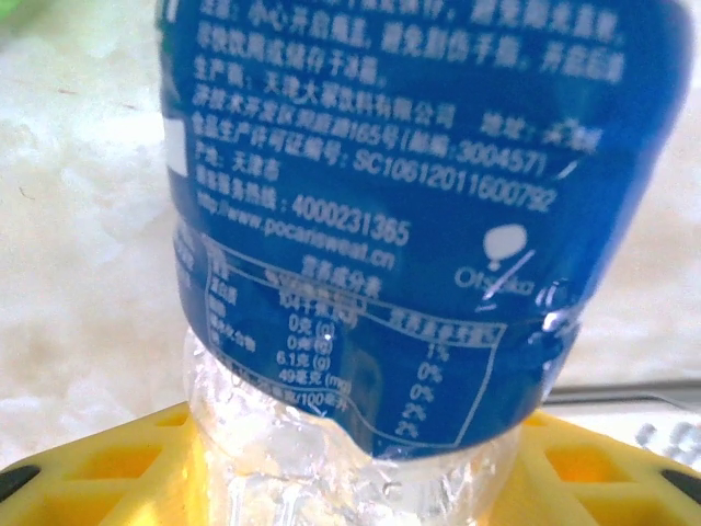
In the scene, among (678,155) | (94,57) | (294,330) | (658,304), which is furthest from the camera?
(658,304)

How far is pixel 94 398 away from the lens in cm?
14.5

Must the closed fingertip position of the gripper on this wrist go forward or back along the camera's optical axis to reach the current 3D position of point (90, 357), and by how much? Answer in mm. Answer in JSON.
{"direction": "forward", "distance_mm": 45}

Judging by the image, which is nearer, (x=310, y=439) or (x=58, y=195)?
(x=310, y=439)

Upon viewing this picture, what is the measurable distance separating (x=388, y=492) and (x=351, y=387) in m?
0.018

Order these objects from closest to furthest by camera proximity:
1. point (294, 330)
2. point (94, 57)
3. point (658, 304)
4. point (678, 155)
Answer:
1. point (294, 330)
2. point (94, 57)
3. point (678, 155)
4. point (658, 304)

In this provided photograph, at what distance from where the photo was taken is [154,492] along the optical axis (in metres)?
0.061

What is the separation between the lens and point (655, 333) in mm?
154

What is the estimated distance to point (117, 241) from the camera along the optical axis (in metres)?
0.124

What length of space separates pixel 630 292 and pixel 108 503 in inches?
6.23

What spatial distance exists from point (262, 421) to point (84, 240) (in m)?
0.088

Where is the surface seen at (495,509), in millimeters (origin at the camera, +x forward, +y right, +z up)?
(77, 27, -44)

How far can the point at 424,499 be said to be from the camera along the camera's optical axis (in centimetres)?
6.5

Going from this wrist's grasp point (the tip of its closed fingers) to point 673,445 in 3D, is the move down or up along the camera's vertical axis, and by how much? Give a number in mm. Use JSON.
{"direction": "down", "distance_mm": 33}

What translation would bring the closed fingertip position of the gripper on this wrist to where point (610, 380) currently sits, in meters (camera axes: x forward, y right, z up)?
(0.068, 0.100, -0.009)

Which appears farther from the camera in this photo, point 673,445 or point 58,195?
point 673,445

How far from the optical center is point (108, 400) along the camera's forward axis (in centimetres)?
14.6

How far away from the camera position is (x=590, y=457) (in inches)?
2.80

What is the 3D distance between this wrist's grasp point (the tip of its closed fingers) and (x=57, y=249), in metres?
0.097

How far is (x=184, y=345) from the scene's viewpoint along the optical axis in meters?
0.139

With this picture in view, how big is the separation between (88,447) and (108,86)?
85 millimetres

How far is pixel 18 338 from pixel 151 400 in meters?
0.045

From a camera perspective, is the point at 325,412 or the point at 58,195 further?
the point at 58,195

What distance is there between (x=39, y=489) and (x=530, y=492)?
0.231 feet

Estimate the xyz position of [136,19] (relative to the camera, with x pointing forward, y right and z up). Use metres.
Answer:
(0.101, -0.049, 0.059)

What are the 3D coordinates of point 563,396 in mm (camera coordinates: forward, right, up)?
(157, 81, -47)

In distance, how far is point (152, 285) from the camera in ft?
0.427
